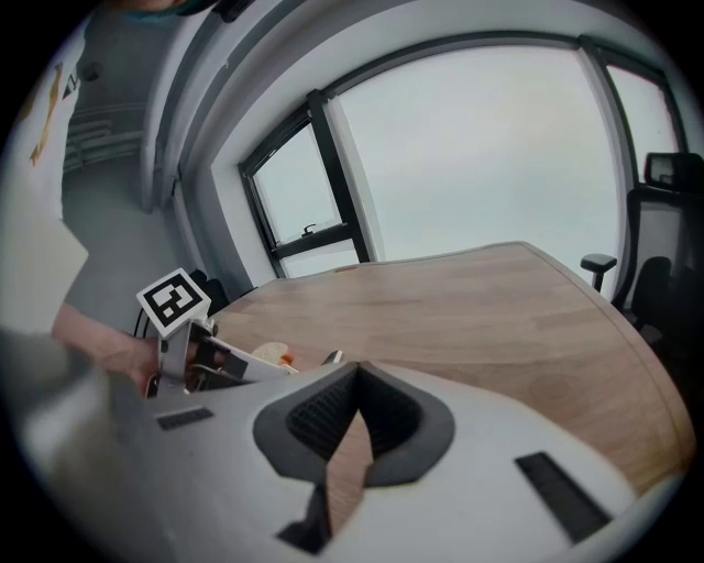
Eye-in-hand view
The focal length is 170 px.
Q: What's the depth of the point at (320, 316) in this frame?
A. 68.8 cm
B. 38.8 cm
A: B.
Q: Tell me the distance from the camera to the point at (360, 322).
A. 124.0 cm
B. 31.5 cm
C. 62.5 cm
A: B.
Q: Let me know the depth of the point at (455, 341).
A. 19.8 cm
B. 11.9 cm
A: A.
Q: Can you tell how far the point at (484, 306) is from the camera?
A. 23.5 cm
B. 14.8 cm
A: A.
Q: Please give distance of the point at (490, 266) from the point at (261, 278).
A. 150.5 cm
B. 694.9 cm
C. 323.3 cm
A: A.
